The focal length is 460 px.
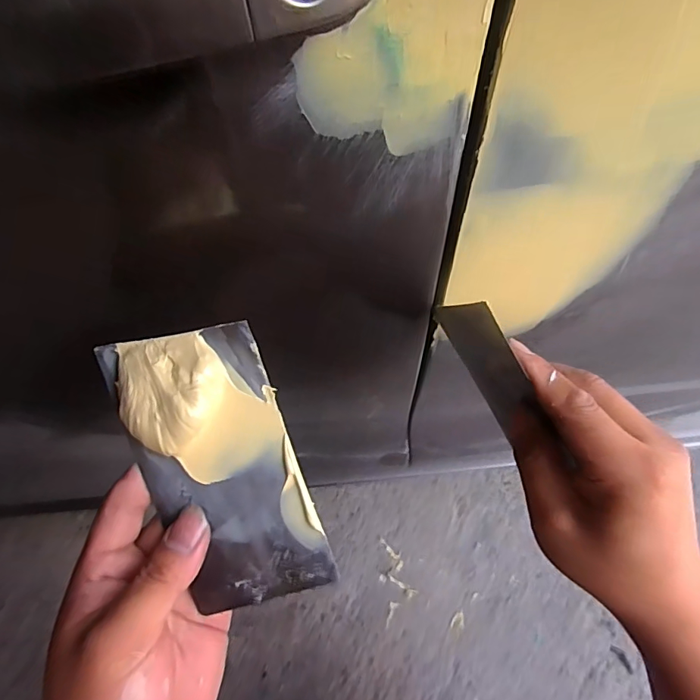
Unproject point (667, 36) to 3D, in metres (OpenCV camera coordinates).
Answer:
(0.109, -0.108, 0.164)

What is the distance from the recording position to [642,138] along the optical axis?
0.19 metres

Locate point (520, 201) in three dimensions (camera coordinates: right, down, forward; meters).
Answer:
(0.077, -0.068, 0.215)

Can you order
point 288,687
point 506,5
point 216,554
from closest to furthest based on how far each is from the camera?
point 506,5 → point 216,554 → point 288,687

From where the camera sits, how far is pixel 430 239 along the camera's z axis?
0.759 feet

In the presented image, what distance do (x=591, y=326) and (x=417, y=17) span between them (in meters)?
0.23

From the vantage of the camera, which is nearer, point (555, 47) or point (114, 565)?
point (555, 47)

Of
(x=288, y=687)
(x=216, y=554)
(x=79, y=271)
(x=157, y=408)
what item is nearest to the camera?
(x=157, y=408)

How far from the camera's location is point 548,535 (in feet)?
0.74

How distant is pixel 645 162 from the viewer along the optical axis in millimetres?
204

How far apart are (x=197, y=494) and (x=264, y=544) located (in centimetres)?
4.0

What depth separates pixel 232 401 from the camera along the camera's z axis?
8.15 inches

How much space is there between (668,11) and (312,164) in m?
0.13

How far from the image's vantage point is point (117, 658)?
0.575 feet

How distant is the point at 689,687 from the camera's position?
212 mm

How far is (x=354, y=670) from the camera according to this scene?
705mm

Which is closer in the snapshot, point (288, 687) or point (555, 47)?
point (555, 47)

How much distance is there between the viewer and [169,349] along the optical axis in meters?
0.21

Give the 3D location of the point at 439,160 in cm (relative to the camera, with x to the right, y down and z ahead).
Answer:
(3.6, -8.0, 19.5)

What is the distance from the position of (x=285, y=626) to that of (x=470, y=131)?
0.78m

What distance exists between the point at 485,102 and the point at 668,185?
10.2cm

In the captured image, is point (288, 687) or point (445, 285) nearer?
point (445, 285)

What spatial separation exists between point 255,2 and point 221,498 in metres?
0.19
